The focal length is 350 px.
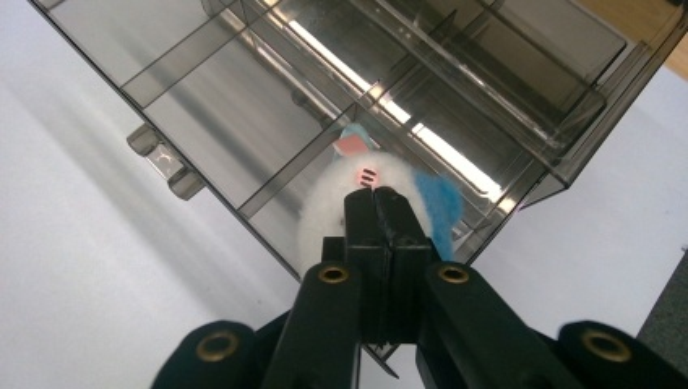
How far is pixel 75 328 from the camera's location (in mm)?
186

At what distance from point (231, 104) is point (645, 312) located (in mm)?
295

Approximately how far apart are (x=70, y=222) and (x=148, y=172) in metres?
0.05

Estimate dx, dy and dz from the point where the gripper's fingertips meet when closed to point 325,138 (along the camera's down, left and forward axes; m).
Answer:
(-0.043, 0.021, 0.120)

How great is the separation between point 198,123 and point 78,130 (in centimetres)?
7.3

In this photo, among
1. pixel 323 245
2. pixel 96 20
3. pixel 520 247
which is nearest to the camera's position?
pixel 323 245

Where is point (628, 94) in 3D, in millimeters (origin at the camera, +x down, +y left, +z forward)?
(-39, -111, 136)

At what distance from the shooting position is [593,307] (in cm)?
21.6

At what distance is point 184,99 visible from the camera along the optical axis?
23.2 cm

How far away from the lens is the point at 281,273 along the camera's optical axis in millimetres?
204

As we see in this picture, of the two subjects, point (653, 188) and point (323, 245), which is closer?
point (323, 245)

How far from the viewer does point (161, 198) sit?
0.693 ft

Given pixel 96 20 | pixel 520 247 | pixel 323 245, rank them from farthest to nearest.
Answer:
1. pixel 96 20
2. pixel 520 247
3. pixel 323 245

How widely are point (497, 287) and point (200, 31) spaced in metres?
0.26

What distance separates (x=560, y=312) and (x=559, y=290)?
13 mm

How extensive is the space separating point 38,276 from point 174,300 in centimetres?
7.5

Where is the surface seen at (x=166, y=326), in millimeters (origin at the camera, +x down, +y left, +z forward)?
(72, 96, 190)

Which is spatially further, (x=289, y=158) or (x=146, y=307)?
(x=289, y=158)

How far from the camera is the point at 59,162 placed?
0.21 meters

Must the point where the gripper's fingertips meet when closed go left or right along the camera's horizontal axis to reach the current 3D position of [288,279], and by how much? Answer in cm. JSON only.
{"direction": "left", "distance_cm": 4.1}

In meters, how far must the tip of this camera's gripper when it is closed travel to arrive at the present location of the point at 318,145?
0.13

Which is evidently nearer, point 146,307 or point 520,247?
point 146,307

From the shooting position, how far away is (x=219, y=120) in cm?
23.0

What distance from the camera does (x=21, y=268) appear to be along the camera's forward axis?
192 mm

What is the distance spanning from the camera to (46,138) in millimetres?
216

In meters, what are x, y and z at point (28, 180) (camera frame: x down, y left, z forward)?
(-0.008, 0.186, 0.207)

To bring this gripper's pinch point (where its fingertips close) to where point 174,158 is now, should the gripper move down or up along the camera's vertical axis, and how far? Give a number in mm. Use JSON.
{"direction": "up", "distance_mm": 21}
